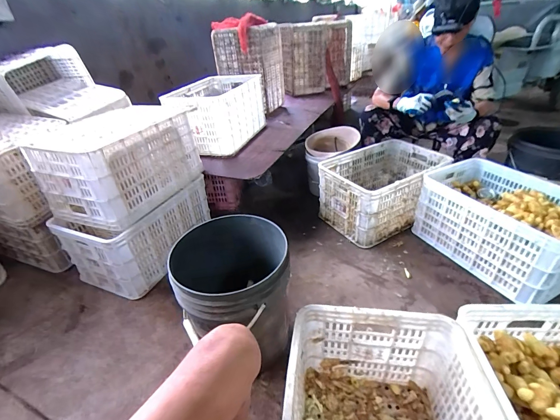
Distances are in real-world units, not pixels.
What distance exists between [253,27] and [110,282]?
5.228 ft

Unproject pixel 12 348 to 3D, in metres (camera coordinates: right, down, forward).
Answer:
(-0.914, 0.474, 0.993)

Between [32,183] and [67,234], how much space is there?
24.6cm

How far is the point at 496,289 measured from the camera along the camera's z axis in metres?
1.051

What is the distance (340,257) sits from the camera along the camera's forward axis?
124.5 centimetres

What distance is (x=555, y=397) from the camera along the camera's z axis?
568 millimetres

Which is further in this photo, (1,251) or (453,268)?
(1,251)

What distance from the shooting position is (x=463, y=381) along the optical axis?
23.11 inches

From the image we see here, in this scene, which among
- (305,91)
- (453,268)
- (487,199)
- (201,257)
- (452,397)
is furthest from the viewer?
(305,91)

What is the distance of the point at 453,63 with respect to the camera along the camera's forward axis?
138.1 centimetres

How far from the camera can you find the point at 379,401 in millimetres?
754

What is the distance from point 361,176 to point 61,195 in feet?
4.336

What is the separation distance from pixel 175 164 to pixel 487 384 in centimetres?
117.7

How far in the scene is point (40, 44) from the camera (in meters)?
1.487

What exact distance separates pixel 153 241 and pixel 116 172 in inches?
11.69

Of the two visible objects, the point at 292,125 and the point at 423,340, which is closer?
the point at 423,340

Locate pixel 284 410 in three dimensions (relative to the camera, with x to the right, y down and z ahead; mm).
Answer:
(8, 346, 503)

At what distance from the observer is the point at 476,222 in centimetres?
106.2

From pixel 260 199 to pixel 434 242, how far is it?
3.089ft

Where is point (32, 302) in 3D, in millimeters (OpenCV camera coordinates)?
(-973, 363, 1143)

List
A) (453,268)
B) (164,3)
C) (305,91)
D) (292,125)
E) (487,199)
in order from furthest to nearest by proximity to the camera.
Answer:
(305,91) > (164,3) > (292,125) > (487,199) > (453,268)

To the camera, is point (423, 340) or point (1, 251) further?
point (1, 251)

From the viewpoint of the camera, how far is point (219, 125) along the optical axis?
4.728ft
